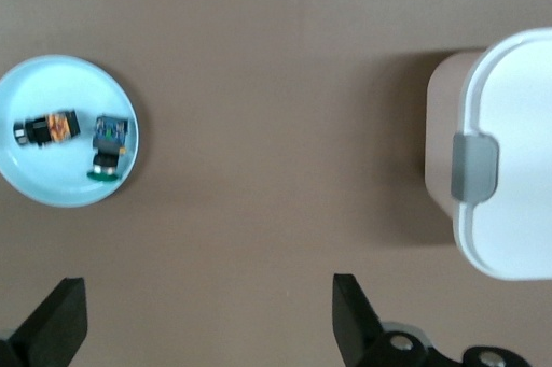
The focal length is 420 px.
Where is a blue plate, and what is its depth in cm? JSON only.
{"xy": [46, 84], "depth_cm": 50.7}
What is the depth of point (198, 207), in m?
0.543
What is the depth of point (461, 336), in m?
0.580
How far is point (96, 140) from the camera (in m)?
0.493
